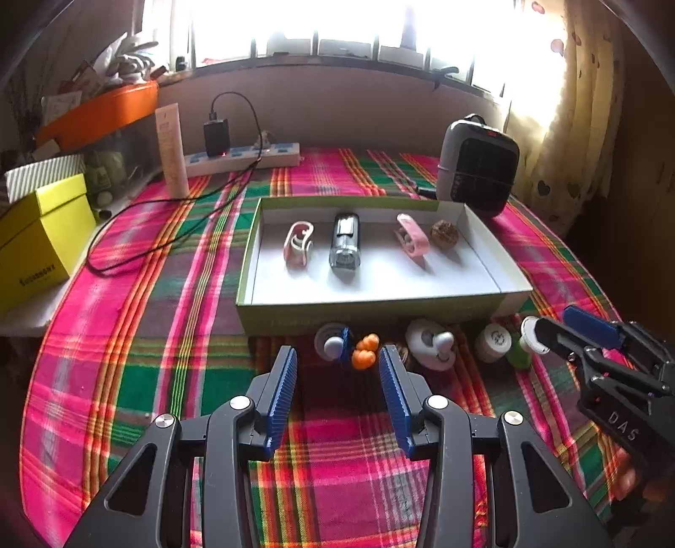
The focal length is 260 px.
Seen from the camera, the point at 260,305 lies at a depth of 15.3 cm.
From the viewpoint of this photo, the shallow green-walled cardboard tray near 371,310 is 16.7 cm away.
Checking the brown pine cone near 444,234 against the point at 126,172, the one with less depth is the brown pine cone near 444,234.
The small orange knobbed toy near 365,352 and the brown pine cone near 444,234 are 16.8 cm apart.
